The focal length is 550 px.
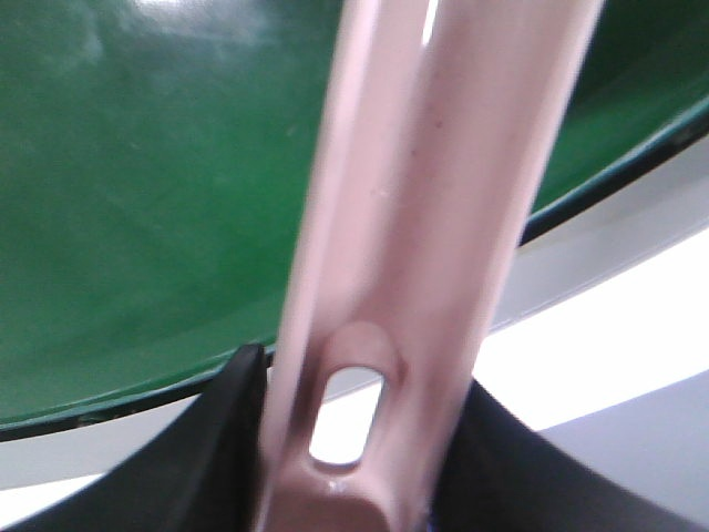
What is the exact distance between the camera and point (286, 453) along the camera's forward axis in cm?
10.0

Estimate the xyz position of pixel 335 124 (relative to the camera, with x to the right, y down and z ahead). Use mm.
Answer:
(-1, -25, 115)

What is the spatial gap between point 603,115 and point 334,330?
0.121m

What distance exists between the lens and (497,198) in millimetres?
98

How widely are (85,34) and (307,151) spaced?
3.09 inches

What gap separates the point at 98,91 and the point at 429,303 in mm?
144

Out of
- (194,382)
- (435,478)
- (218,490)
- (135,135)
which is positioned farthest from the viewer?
(194,382)

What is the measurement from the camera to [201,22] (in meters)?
0.167

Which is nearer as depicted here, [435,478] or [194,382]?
[435,478]

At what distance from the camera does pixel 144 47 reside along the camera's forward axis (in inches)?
6.84

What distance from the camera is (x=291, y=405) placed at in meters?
0.100

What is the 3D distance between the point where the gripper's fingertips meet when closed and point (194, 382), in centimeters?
18.9

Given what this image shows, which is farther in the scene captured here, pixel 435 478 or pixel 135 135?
pixel 135 135

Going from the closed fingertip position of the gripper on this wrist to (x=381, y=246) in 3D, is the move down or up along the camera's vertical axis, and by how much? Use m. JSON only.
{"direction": "up", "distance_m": 0.029}

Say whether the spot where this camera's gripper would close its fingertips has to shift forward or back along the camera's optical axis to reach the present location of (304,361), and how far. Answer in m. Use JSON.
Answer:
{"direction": "back", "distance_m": 0.020}

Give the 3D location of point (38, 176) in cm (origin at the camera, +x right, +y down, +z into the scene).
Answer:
(-11.6, -2.5, 21.1)

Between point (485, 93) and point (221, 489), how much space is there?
79 millimetres

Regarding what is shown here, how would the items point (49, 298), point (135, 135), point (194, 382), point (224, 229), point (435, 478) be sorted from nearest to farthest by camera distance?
point (435, 478)
point (135, 135)
point (224, 229)
point (49, 298)
point (194, 382)

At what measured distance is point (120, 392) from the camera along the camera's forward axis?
0.291 metres

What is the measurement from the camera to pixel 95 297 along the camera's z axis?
251 mm

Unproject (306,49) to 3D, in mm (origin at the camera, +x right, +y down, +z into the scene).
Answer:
(-11, -60, 169)

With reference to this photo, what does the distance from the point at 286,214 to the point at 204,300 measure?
0.210ft

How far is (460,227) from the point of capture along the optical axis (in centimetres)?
10.1

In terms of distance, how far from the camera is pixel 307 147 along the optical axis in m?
0.192

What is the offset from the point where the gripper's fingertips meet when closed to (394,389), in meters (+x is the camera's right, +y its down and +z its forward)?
(0.010, -0.003, -0.022)

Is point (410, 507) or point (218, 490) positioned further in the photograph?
point (410, 507)
